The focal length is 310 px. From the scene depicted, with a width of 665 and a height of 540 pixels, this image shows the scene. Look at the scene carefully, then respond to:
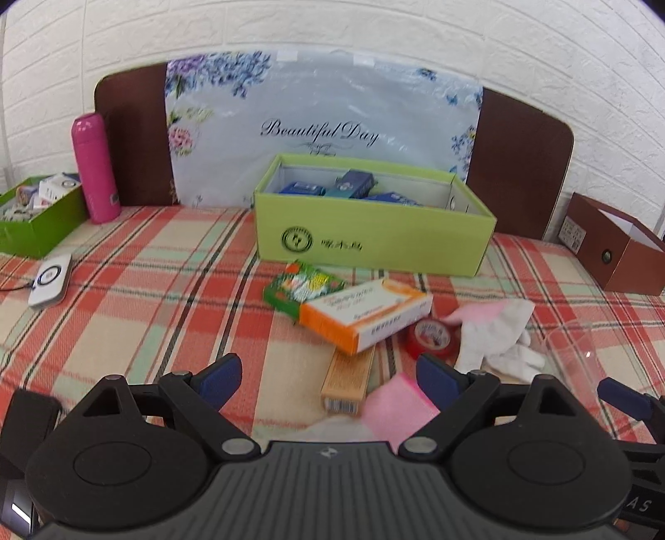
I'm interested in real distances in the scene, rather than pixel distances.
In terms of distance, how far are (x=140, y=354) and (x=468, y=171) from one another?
20.12 inches

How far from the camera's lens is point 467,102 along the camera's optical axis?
1.225ft

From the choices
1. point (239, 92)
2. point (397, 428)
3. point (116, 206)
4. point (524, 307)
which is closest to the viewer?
point (397, 428)

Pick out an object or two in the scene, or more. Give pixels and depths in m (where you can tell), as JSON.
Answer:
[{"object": "green packet", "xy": [303, 286], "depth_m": 0.311}, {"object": "dark green box", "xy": [37, 219]}, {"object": "lime green box", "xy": [374, 241], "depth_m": 0.344}, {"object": "red tape roll", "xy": [432, 339], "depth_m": 0.270}, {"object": "white glove", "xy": [498, 332], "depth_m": 0.258}, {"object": "pink cloth", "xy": [398, 411], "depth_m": 0.218}]

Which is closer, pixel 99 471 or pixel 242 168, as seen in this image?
pixel 99 471

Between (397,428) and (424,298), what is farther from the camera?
(424,298)

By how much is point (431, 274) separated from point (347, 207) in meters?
0.14

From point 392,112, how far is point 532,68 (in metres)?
0.28

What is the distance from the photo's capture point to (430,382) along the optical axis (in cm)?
12.3

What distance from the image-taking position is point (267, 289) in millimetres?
303

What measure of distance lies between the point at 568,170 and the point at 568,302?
28.3 cm

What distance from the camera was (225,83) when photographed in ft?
1.20

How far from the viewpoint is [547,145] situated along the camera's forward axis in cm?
39.8

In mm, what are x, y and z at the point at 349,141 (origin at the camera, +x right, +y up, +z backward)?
(31, 206, -422)

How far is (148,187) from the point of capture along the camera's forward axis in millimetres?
467

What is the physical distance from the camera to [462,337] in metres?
0.25

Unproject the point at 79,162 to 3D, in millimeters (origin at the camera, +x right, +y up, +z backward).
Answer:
(-411, 196, -358)

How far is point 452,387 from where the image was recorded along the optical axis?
4.11 inches
